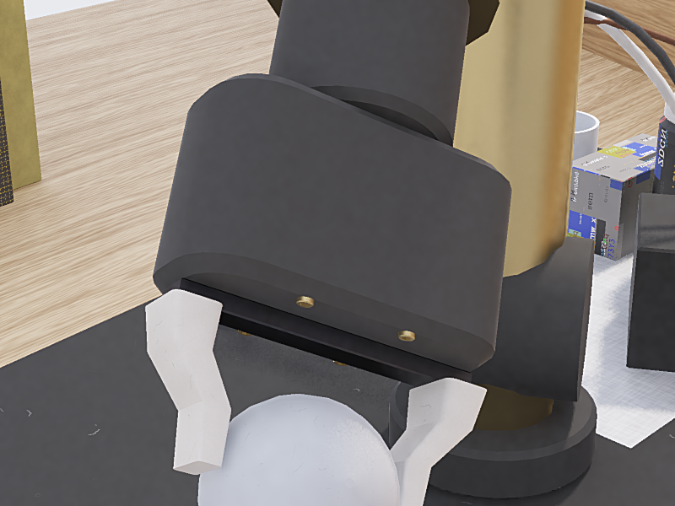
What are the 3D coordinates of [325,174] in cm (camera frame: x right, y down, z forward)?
(-0.3, -2.3, 37.3)

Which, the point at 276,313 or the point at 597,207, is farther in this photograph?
the point at 597,207

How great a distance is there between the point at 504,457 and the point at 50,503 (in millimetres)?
285

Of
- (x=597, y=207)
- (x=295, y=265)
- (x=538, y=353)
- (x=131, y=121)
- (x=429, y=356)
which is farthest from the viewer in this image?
(x=131, y=121)

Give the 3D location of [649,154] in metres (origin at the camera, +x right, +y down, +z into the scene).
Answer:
(0.284, -0.089, 1.190)

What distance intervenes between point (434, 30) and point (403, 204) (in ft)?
0.19

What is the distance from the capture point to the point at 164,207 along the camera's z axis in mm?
3875

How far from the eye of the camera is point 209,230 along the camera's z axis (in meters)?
0.36

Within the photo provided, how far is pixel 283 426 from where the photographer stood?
1.157ft

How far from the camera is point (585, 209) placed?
1164mm

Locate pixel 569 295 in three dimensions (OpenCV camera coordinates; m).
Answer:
(0.139, 0.025, 0.780)

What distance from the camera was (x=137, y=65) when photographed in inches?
210.06

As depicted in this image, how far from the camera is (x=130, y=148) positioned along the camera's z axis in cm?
438.0

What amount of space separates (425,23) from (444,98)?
0.93 inches

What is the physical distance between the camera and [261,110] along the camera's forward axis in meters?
0.37

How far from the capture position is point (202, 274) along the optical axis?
0.36 metres

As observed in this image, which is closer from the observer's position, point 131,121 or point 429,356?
point 429,356

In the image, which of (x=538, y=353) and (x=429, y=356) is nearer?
(x=429, y=356)

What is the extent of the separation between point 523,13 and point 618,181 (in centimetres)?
41.2

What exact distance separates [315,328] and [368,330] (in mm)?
15

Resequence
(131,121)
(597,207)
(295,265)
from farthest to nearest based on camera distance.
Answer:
1. (131,121)
2. (597,207)
3. (295,265)

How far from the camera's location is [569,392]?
0.80 metres

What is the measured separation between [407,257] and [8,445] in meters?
0.57
